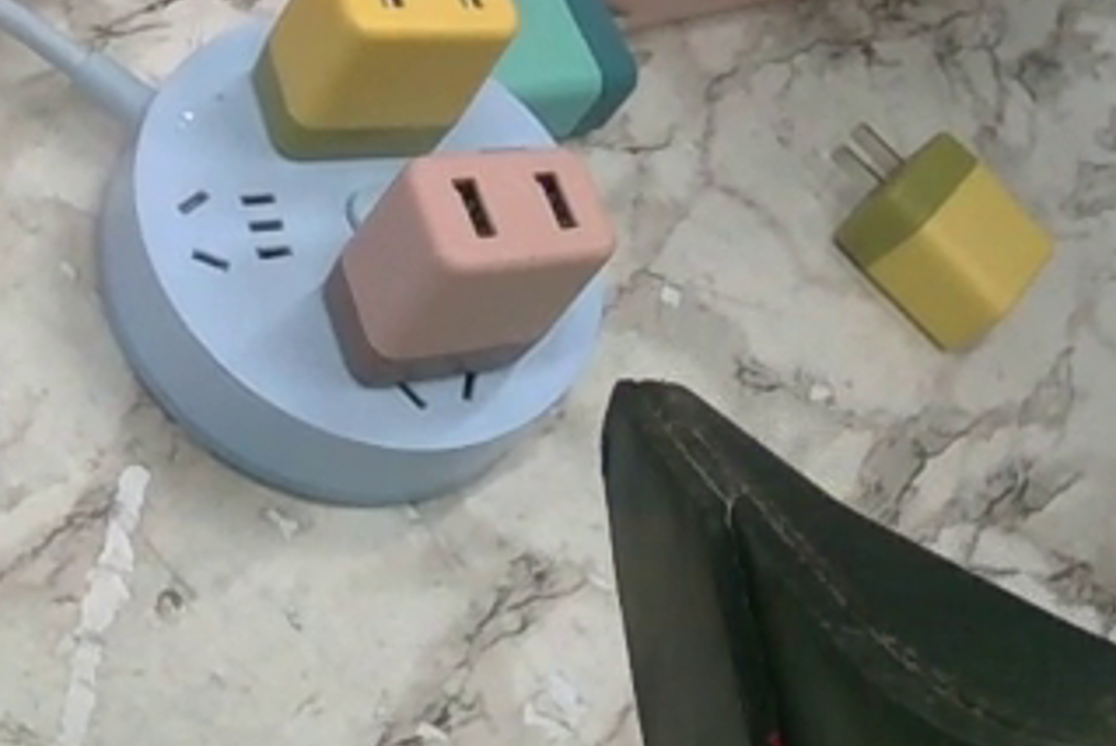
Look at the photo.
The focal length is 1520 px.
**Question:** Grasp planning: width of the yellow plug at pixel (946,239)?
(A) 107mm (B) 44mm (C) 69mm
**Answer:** B

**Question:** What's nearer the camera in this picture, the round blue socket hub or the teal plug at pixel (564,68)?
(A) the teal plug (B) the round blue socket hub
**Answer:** B

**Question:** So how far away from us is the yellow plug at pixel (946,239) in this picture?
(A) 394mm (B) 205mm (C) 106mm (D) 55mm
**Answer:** A

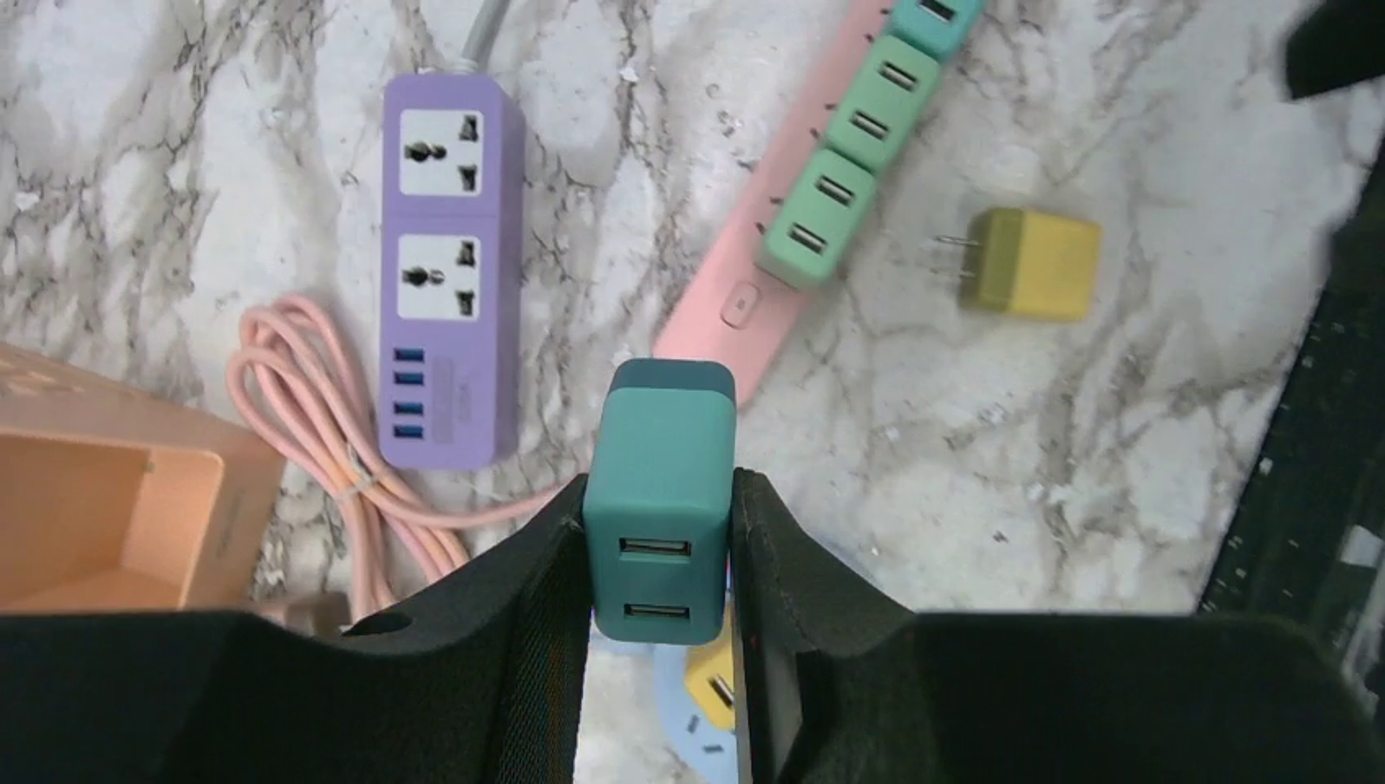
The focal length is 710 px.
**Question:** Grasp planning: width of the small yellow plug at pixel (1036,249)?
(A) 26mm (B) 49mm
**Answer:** B

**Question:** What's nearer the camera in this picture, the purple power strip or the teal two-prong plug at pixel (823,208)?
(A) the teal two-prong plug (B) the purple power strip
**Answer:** A

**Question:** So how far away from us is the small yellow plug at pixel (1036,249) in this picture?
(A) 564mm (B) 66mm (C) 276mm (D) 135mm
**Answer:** C

